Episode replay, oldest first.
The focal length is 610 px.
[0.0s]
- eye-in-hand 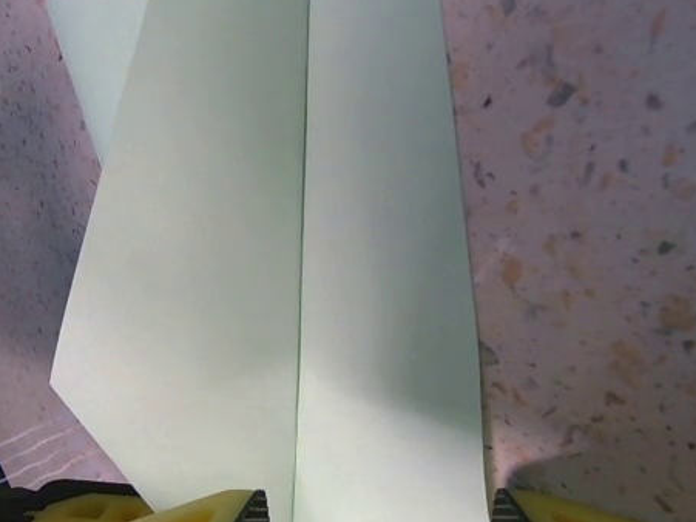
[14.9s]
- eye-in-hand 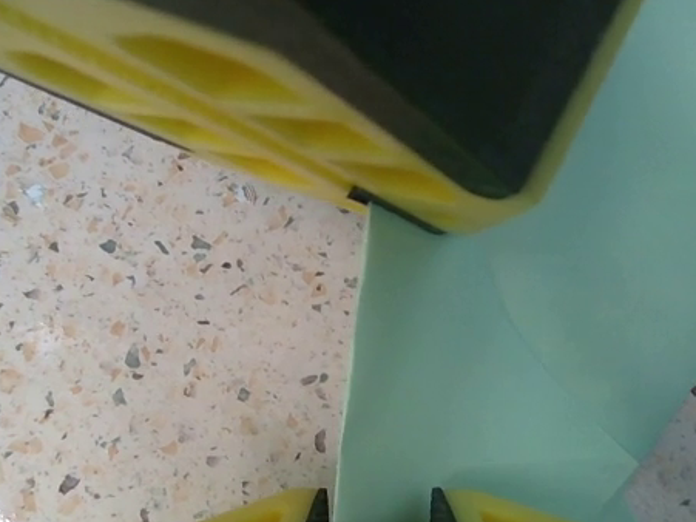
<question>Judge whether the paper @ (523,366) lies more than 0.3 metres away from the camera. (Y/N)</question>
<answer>N</answer>
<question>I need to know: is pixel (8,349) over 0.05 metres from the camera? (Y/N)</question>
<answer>Y</answer>
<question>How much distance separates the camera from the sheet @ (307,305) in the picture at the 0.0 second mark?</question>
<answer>0.113 metres</answer>
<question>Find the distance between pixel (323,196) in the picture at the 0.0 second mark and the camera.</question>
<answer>0.100 metres</answer>
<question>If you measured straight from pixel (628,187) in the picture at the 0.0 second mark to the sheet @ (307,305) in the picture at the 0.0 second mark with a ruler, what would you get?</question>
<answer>0.065 metres</answer>
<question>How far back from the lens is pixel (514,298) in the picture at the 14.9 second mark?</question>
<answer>0.121 metres</answer>
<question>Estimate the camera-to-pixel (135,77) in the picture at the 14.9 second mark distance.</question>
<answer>0.045 metres</answer>
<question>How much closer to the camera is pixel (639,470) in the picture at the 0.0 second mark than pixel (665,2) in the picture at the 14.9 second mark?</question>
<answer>0.073 metres</answer>
